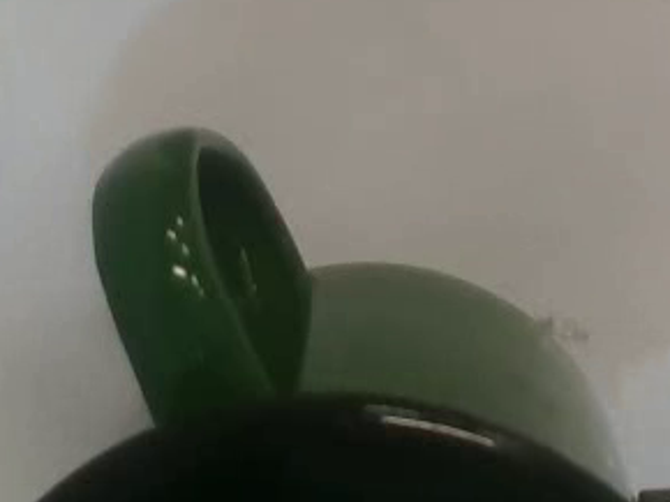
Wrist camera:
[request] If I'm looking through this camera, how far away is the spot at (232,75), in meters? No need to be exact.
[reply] 0.28 meters.
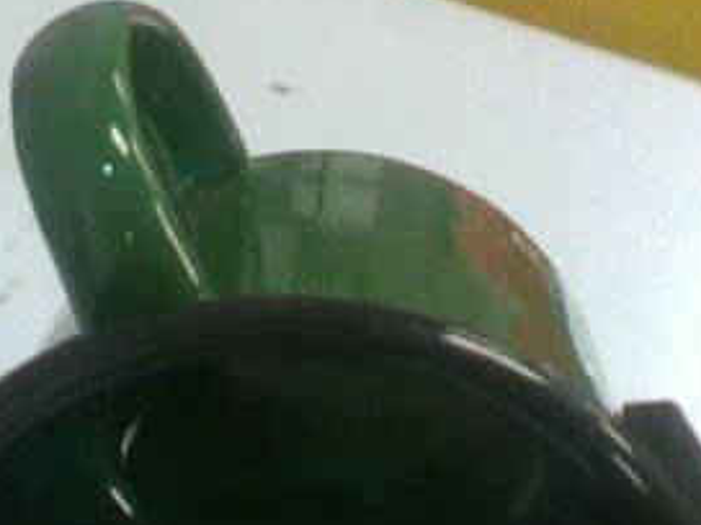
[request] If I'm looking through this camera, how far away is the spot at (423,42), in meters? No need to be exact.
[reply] 0.69 meters.
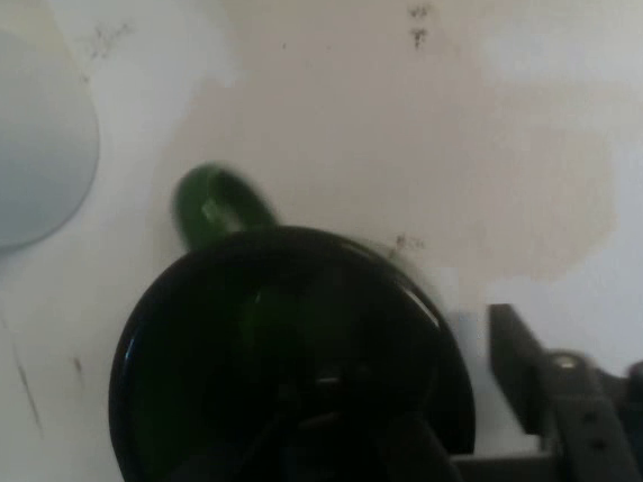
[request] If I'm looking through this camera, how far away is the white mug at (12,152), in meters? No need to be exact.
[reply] 0.20 meters.
